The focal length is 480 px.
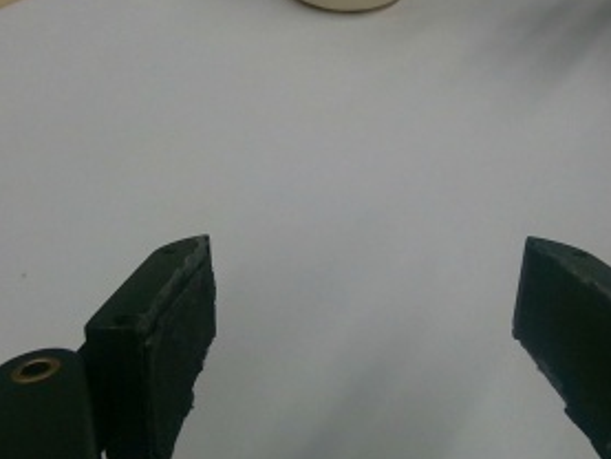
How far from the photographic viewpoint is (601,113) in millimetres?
271

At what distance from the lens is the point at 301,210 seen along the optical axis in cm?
22.8

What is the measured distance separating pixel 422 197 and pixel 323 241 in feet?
0.183

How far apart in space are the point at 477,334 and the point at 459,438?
42 millimetres

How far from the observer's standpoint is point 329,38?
0.317m

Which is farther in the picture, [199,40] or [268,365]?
[199,40]

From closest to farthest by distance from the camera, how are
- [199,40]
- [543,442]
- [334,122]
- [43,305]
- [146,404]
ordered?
1. [146,404]
2. [543,442]
3. [43,305]
4. [334,122]
5. [199,40]

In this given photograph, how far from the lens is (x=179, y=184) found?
239mm

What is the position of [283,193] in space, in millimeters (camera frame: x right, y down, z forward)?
(-10, -18, 236)

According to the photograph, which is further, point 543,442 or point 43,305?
point 43,305

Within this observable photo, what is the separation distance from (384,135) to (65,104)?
18.2 cm

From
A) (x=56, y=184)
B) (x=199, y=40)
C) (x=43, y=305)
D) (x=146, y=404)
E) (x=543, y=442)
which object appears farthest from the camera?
(x=199, y=40)

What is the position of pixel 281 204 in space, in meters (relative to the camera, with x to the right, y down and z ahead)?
(-0.011, -0.012, 0.231)

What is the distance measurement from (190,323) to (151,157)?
0.186 metres

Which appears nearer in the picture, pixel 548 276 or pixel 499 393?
pixel 548 276

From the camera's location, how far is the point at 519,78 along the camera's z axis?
0.957 ft

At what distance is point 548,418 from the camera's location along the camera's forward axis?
0.169 metres

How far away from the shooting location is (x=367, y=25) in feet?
1.074

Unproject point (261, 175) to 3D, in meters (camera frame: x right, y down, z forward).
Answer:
(-0.022, -0.027, 0.243)

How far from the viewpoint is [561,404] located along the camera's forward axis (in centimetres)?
17.1

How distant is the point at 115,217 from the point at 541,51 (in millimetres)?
281

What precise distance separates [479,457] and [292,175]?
0.149 meters

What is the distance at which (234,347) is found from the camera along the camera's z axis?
0.187 meters
